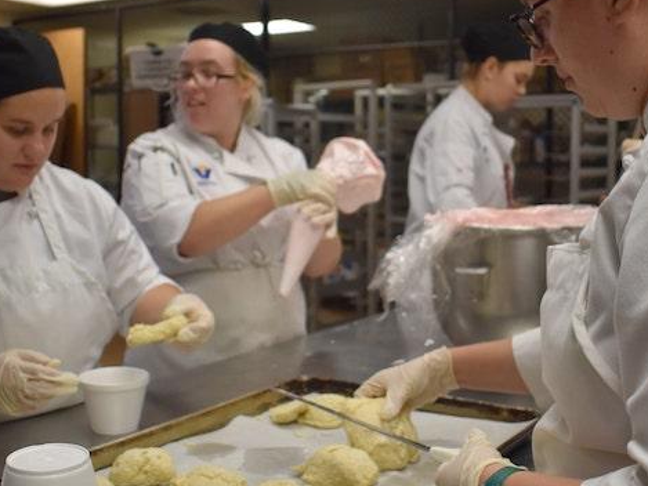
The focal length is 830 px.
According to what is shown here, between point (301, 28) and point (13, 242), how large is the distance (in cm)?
571

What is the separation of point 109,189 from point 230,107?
559 cm

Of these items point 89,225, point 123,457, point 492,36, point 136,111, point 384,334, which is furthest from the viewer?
point 136,111

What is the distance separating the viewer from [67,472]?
780mm

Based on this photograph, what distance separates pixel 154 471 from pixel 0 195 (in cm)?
86

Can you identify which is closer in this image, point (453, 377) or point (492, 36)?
point (453, 377)

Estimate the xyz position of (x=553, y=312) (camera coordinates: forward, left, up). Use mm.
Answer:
(1007, -278, -84)

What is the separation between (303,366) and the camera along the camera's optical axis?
7.05 ft

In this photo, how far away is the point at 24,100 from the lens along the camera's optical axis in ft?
5.67

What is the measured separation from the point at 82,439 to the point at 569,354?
3.43ft

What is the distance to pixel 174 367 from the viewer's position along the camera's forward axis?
2.52 m

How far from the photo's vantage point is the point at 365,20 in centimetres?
697

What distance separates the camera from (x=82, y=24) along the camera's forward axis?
321 inches

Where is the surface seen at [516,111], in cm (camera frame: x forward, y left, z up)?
(515, -120, 83)

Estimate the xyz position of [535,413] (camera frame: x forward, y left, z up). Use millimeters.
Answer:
(1609, -408, -329)

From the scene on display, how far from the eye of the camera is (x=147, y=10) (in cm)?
780

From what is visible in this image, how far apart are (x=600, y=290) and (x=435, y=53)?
20.4ft

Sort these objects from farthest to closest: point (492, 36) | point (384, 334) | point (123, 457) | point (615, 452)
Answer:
point (492, 36) → point (384, 334) → point (123, 457) → point (615, 452)

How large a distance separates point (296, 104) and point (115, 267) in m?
4.22

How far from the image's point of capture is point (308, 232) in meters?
2.49

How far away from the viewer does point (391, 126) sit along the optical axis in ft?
18.5

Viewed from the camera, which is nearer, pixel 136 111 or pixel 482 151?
pixel 482 151

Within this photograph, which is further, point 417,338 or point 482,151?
point 482,151
